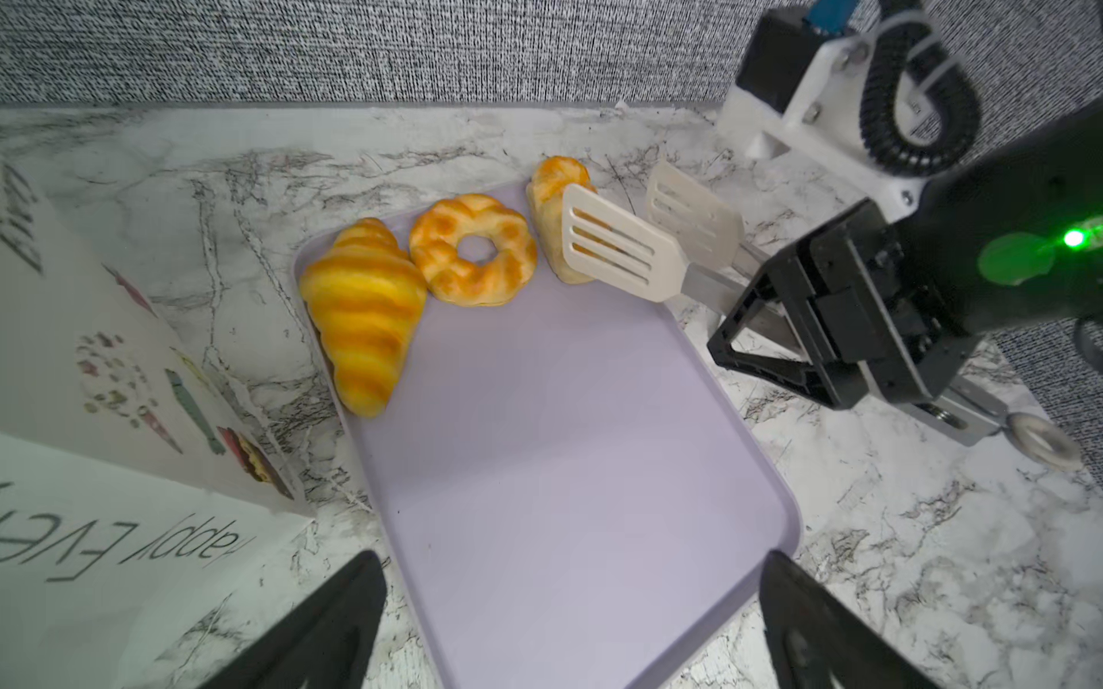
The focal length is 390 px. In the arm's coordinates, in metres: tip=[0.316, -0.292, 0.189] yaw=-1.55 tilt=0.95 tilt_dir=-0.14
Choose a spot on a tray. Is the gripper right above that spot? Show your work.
Tray: at (579, 496)
Where the gripper would land: (505, 567)
Offset right in the picture ≈ 0.050 m
Offset up in the picture ≈ 0.042 m
Picture right, in the arm's axes = (cos(yaw), sin(yaw)) = (cos(-1.55), sin(-1.55)) = (0.021, -1.000)
Picture up, in the arm's axes = (-sin(yaw), cos(yaw)) = (1.000, 0.021)
Move = offset right * picture right + offset up * picture up = 0.050 * (0.021, -1.000) + 0.042 * (1.000, 0.021) = (0.043, -0.049) m
Goal = tip + move = (0.316, -0.292) + (0.043, -0.049) = (0.359, -0.341) m
Length of the move = sqrt(0.043^2 + (-0.049)^2) = 0.065 m
Lined up (within 0.02 m)? 0.065 >= 0.02, so no
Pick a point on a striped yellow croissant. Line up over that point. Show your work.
Striped yellow croissant: at (362, 288)
Where the gripper would land: (505, 567)
Offset right in the picture ≈ -0.110 m
Offset up in the picture ≈ 0.158 m
Picture right, in the arm's axes = (cos(yaw), sin(yaw)) = (cos(-1.55), sin(-1.55)) = (0.021, -1.000)
Picture up, in the arm's axes = (-sin(yaw), cos(yaw)) = (1.000, 0.021)
Move = offset right * picture right + offset up * picture up = -0.110 * (0.021, -1.000) + 0.158 * (1.000, 0.021) = (0.156, 0.113) m
Goal = tip + move = (0.316, -0.292) + (0.156, 0.113) = (0.472, -0.179) m
Length of the move = sqrt(0.156^2 + 0.113^2) = 0.193 m
Lined up to begin with (within 0.02 m)? 0.193 >= 0.02, so no
